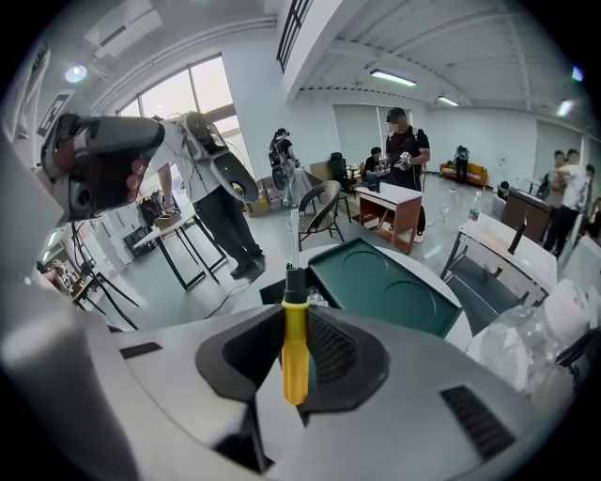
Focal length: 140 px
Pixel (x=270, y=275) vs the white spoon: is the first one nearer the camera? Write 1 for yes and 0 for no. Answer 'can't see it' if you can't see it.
can't see it
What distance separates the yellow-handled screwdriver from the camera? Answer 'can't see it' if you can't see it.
0.3 ft
